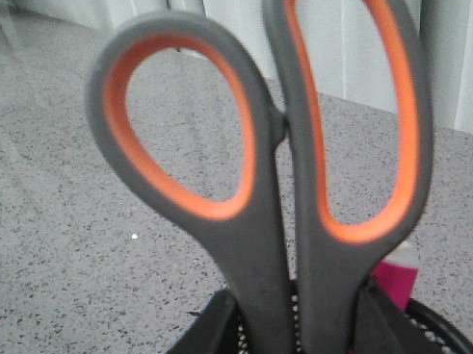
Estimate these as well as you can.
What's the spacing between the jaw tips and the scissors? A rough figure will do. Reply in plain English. Distance from the claw tips to the scissors is estimated at 3 cm.
